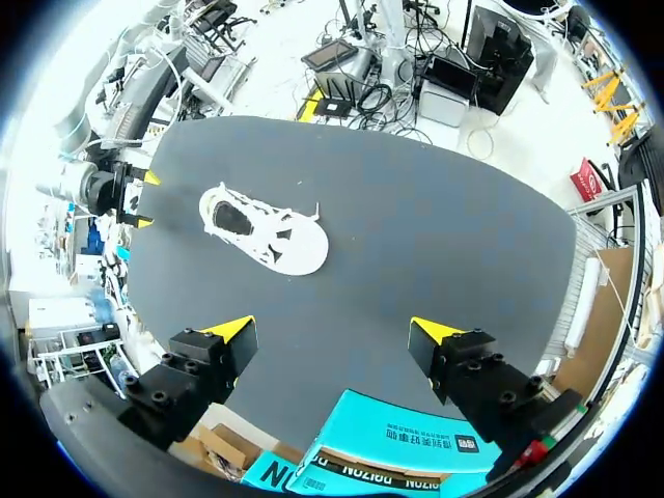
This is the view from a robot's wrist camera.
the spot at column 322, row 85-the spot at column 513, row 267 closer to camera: The spot at column 513, row 267
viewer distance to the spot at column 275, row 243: 0.293 metres
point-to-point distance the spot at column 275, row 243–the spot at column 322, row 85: 1.098 metres
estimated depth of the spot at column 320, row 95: 1.114 metres
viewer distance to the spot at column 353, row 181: 0.341 metres
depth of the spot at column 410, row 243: 0.315 metres
